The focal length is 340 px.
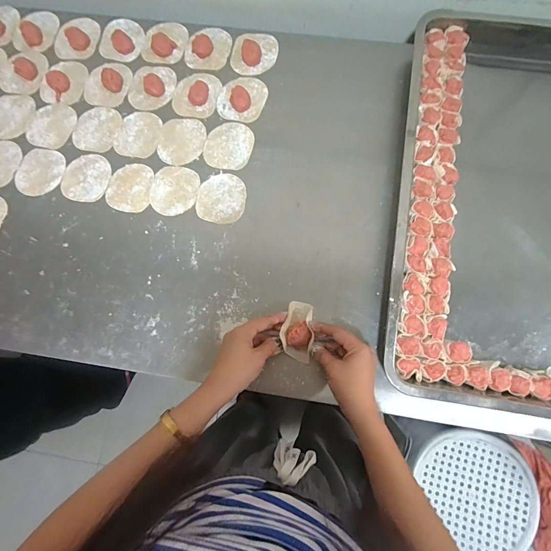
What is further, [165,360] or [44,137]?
[44,137]

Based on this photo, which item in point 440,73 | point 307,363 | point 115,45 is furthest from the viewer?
point 115,45

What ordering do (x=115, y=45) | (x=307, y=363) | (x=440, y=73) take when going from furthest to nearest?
(x=115, y=45) → (x=440, y=73) → (x=307, y=363)

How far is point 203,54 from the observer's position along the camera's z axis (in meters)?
0.593

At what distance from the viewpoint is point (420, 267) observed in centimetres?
47.3

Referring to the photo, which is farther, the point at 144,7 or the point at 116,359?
the point at 144,7

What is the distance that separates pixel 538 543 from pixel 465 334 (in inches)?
47.55

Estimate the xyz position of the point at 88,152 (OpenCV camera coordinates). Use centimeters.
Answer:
(-31.7, -20.9, 57.1)

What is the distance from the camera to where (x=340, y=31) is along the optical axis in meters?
0.616

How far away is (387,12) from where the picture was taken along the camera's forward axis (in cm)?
57.5

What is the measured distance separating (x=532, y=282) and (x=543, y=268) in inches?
1.06

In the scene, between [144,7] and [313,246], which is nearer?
[313,246]

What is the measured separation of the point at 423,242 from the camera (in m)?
0.481

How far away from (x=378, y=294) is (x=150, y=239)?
363 millimetres

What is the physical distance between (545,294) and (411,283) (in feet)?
0.694

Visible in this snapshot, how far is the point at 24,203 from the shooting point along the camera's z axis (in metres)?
0.559

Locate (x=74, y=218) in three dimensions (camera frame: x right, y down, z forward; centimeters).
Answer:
(-32.8, -9.3, 54.8)

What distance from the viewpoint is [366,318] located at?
1.636 feet

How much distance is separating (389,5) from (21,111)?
65.6 centimetres

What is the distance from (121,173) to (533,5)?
710 millimetres

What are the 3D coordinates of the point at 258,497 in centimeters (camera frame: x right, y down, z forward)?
(-1.6, 20.6, 31.3)

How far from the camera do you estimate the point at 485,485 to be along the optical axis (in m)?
0.747

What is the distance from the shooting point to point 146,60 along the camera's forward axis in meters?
0.595
